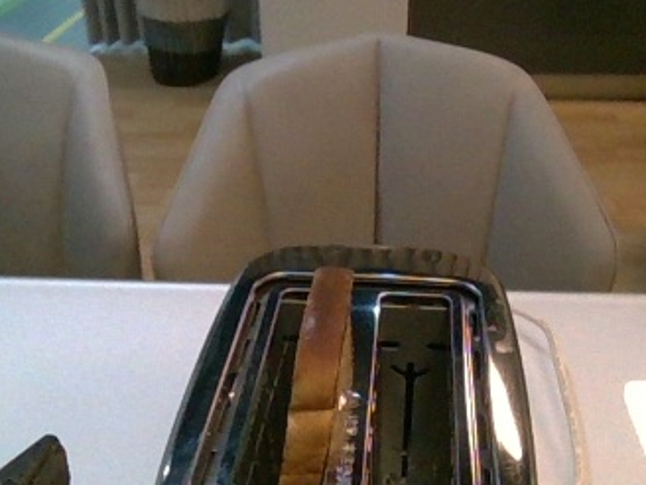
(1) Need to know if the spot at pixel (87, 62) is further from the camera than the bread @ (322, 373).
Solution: yes
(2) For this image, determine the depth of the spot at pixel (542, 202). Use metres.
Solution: Estimated at 0.866 metres.
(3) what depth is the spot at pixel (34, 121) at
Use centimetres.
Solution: Close to 94.9 centimetres.
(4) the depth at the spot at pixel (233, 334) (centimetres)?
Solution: 39.9 centimetres from the camera.
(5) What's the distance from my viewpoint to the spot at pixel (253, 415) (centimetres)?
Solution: Roughly 34.9 centimetres.
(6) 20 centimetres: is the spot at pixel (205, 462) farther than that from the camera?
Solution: yes
